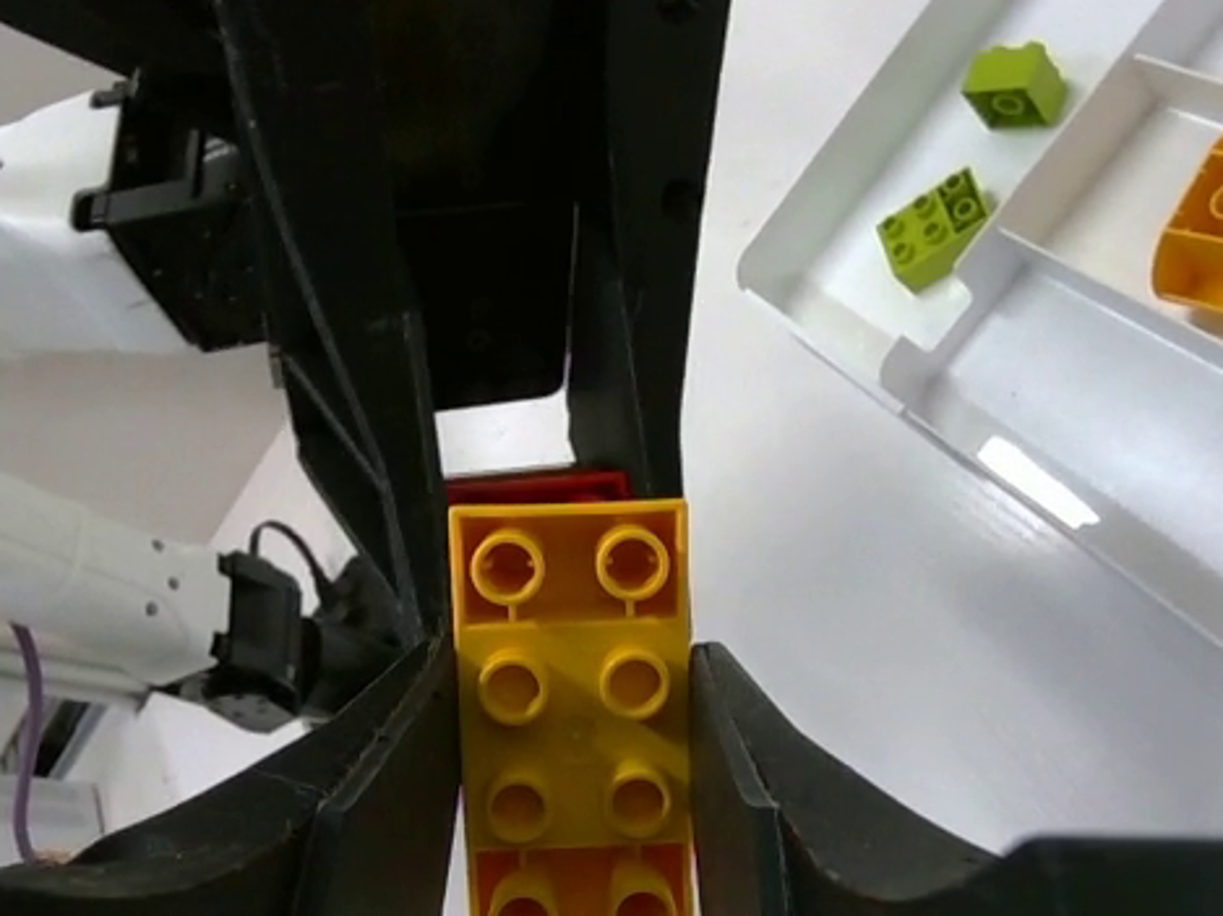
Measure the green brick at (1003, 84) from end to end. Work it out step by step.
Real size ≈ 4.1 cm
Edges: (966, 84), (1065, 84)
Size in the image = 1065 − 966 = 99 px
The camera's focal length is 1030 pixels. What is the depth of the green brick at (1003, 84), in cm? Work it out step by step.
Distance = focal length × real size / size in the image = 1030 × 4.1 / 99 = 42.7 cm
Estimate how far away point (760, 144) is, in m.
0.57
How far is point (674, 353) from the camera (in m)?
0.18
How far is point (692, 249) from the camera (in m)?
0.18
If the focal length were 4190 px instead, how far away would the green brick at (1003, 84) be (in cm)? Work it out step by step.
Distance = focal length × real size / size in the image = 4190 × 4.1 / 99 = 173.5 cm
